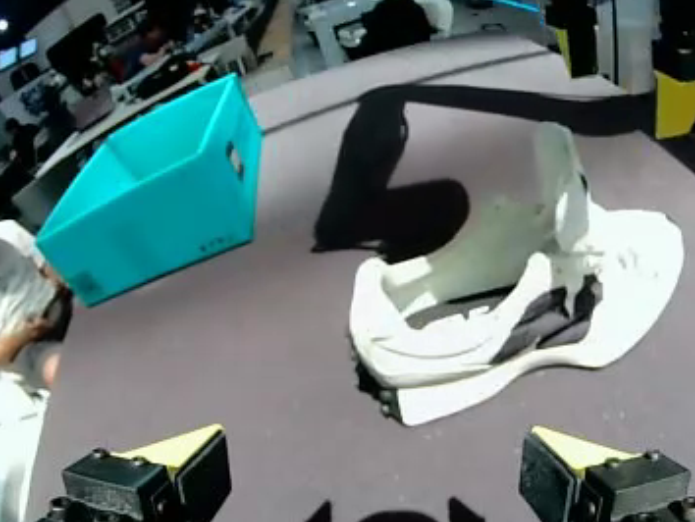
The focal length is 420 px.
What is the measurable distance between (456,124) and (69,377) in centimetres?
66.9

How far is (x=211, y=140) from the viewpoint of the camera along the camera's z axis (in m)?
0.48

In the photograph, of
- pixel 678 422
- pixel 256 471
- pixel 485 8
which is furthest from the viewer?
pixel 485 8

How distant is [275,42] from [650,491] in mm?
3779

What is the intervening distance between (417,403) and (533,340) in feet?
0.31

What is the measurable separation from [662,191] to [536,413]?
1.033 feet

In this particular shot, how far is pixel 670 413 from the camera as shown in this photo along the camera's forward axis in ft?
0.72

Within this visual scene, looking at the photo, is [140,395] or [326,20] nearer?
[140,395]

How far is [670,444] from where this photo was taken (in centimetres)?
20.5

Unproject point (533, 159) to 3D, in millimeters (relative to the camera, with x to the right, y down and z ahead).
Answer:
(233, -131, 479)

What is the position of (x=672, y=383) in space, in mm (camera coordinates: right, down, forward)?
(245, 92, 234)

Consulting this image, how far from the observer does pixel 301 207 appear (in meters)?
0.55

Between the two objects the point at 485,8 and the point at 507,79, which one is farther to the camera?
the point at 485,8

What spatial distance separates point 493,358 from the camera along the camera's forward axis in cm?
25.3

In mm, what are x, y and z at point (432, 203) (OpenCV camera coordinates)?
(99, -68, 475)

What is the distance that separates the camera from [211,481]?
90mm

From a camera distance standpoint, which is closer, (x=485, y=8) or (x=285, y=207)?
(x=285, y=207)

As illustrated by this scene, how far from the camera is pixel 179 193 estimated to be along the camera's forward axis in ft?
1.53

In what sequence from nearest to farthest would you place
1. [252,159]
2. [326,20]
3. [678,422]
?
[678,422]
[252,159]
[326,20]

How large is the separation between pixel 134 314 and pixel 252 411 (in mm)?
263

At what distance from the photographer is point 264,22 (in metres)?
4.29

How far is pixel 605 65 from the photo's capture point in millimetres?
1656

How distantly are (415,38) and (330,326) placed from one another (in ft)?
4.92
